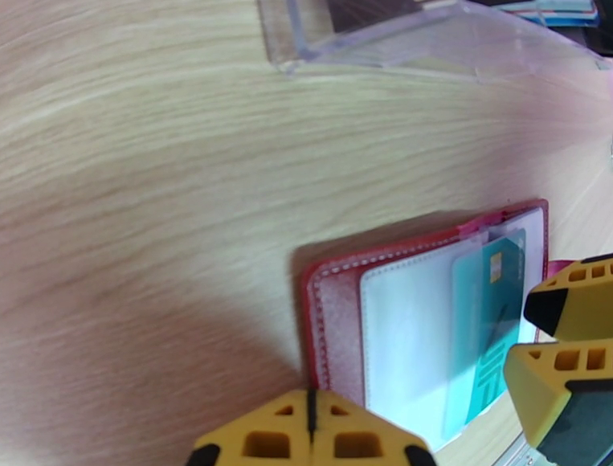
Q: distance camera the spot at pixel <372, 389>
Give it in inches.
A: roughly 3.8 inches
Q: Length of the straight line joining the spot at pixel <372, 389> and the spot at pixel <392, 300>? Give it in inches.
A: roughly 1.2 inches
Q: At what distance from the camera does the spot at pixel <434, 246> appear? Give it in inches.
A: roughly 4.0 inches
